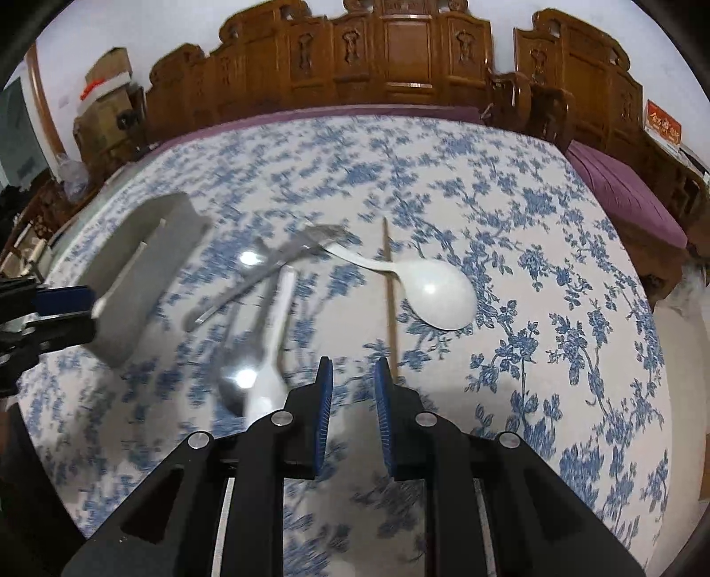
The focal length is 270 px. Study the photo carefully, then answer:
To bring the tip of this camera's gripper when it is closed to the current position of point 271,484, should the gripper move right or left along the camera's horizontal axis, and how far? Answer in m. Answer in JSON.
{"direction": "left", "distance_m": 0.021}

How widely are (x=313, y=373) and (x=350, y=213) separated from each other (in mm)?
173

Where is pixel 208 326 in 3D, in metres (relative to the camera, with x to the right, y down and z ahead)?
(-0.122, 0.023, 0.208)

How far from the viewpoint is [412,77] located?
835mm

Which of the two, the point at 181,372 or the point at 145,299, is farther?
the point at 145,299

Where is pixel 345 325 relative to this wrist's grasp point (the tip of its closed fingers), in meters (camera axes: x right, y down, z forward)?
(-0.007, -0.018, 0.067)

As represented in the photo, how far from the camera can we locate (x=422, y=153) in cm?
35.8

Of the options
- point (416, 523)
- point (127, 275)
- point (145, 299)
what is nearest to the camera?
point (416, 523)

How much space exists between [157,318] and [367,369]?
0.690 ft

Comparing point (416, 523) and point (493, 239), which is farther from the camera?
point (493, 239)

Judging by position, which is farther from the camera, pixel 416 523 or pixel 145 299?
pixel 145 299

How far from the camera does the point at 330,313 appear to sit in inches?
8.03

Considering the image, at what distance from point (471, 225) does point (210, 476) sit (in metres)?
0.276

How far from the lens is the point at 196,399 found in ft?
0.553

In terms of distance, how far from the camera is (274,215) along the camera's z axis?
29.1 cm

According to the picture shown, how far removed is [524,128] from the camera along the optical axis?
1.474 feet

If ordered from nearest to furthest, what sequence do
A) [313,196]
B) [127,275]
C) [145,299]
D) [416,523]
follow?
[416,523]
[127,275]
[145,299]
[313,196]

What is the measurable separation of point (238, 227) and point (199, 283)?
0.084 meters

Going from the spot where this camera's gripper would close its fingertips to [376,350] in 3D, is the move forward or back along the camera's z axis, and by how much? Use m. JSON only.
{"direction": "forward", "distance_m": 0.052}

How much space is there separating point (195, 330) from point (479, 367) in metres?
0.225

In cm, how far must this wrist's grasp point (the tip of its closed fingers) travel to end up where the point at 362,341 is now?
5.8

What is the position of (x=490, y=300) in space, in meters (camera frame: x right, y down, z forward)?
(0.106, 0.001, 0.195)

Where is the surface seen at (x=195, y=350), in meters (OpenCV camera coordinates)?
(-0.130, 0.042, 0.195)

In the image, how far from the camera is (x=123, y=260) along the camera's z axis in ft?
0.887

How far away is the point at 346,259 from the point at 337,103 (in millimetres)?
1134

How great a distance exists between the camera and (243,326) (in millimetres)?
204

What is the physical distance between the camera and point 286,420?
7.7 centimetres
